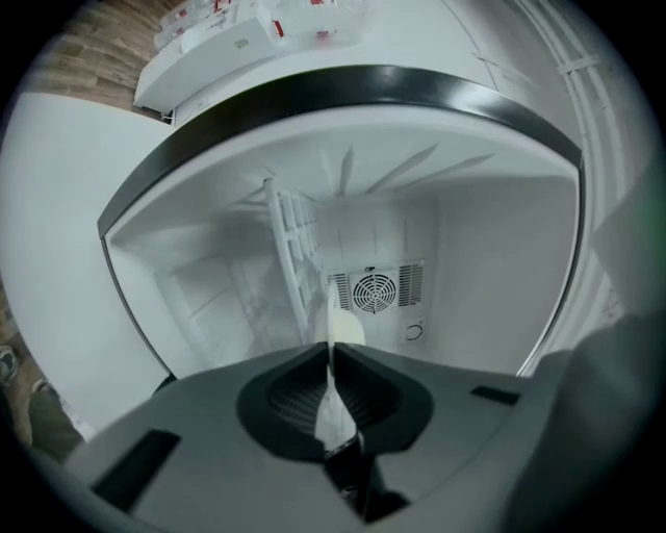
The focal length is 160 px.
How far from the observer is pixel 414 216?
0.787 ft

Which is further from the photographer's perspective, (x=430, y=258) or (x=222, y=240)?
(x=430, y=258)

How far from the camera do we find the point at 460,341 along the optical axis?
0.687ft

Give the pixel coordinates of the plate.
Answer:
[342,327]

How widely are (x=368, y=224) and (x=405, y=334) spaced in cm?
25.9

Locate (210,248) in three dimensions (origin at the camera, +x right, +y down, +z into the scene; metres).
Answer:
(-0.183, -0.027, 0.203)

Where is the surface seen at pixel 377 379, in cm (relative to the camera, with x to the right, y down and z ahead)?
(2.2, 5.5, 6.4)

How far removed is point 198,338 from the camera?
0.519 feet

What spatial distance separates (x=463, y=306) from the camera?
20.6 centimetres

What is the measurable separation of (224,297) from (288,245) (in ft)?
0.66

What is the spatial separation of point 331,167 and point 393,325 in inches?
12.89

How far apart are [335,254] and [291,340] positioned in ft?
0.76

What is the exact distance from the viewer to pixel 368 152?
2.50 inches

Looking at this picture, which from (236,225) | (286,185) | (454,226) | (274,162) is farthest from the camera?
(236,225)

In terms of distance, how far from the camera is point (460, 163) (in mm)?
72

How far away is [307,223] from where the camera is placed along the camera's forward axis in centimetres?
16.8

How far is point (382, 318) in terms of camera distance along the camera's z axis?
309mm

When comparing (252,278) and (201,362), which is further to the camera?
(252,278)
